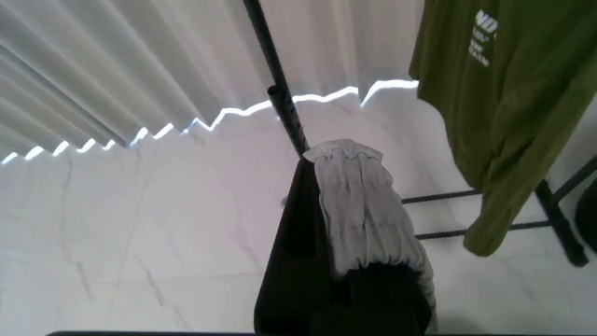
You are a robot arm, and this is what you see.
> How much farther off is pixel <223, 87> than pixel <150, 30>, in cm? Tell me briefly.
That's about 28.7 cm.
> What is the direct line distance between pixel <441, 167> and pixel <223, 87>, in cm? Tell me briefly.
101.8 cm
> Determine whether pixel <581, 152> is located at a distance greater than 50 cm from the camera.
Yes.
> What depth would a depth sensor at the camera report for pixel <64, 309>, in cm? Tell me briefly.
Close to 125.0 cm.
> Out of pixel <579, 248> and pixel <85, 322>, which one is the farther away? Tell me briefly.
That's pixel <85, 322>.
